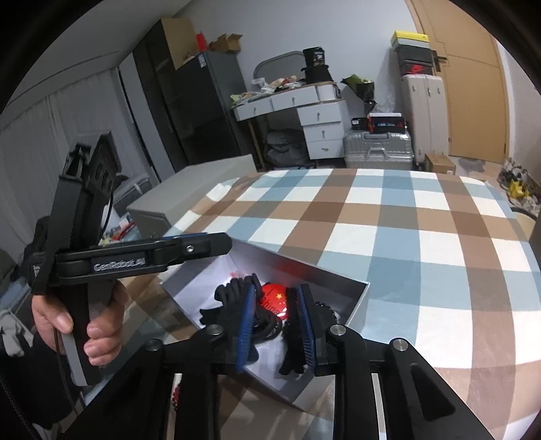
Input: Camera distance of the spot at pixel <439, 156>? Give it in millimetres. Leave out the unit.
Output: 1028
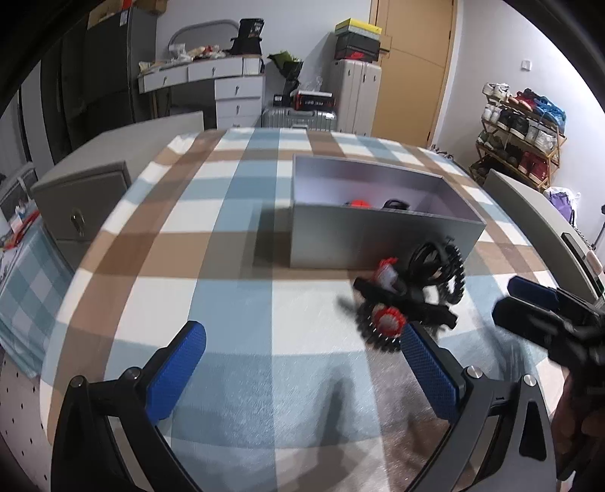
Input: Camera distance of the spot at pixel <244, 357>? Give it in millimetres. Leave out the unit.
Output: 139
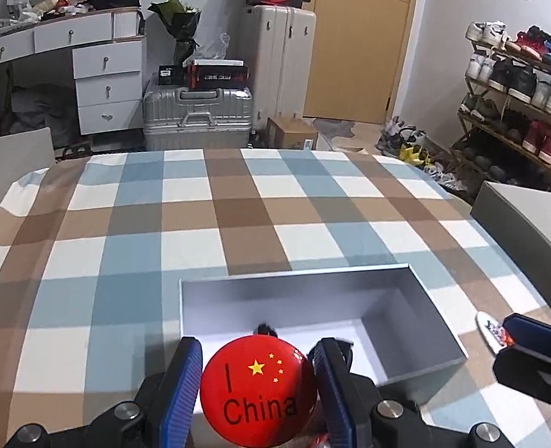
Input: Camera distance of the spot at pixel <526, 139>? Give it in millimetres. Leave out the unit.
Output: 1161
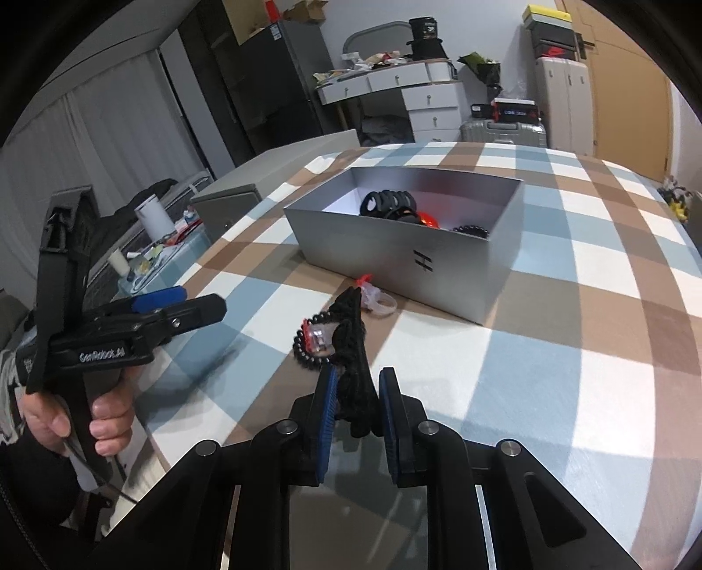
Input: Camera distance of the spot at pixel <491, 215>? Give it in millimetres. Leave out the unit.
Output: 200
